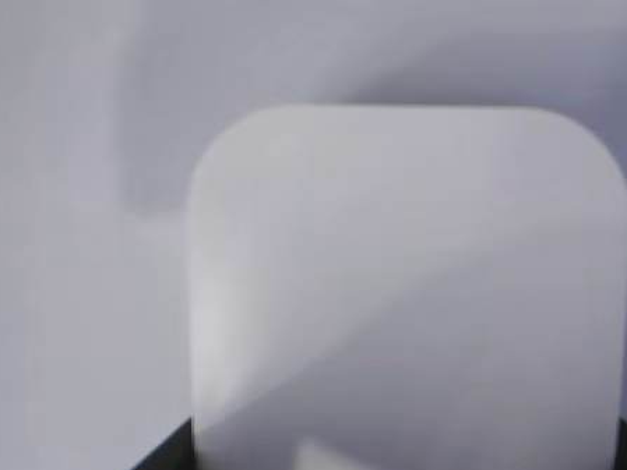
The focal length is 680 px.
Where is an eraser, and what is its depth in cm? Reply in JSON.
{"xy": [404, 308], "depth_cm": 9.6}
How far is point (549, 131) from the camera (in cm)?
9.2
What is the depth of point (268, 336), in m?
0.097
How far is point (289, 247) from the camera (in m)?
0.095
